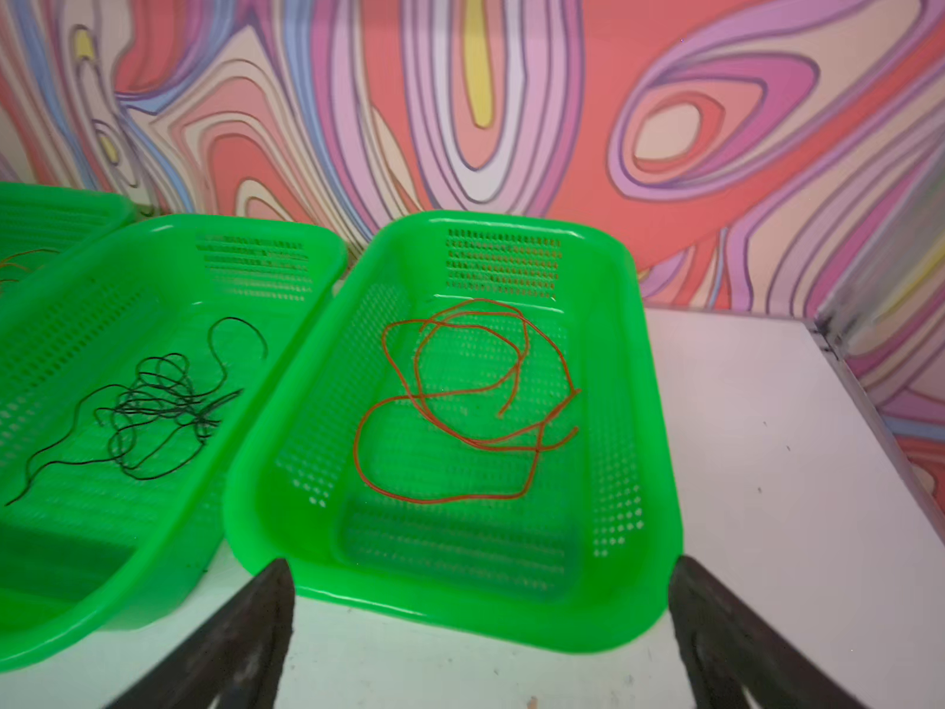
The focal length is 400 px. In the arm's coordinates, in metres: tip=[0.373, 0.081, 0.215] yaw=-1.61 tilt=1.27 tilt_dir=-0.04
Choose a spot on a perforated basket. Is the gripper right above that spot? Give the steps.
Perforated basket: at (547, 569)
Going straight down, the gripper lands at: (475, 706)
Gap right in the image: about 0.053 m
Gap up in the image: about 0.072 m
Image right, in the arm's axes = (cos(yaw), sin(yaw)) = (cos(-1.61), sin(-1.61)) = (-0.039, -0.999)
Image up, in the arm's axes = (-sin(yaw), cos(yaw)) = (0.999, -0.039)
Move = gap right * image right + gap up * image up = 0.053 * (-0.039, -0.999) + 0.072 * (0.999, -0.039) = (0.070, -0.056) m
Goal = tip + move = (0.373, 0.081) + (0.070, -0.056) = (0.443, 0.025) m
Distance to move = sqrt(0.070^2 + (-0.056)^2) = 0.090 m
Lined up (within 0.02 m)? 0.090 >= 0.02, so no
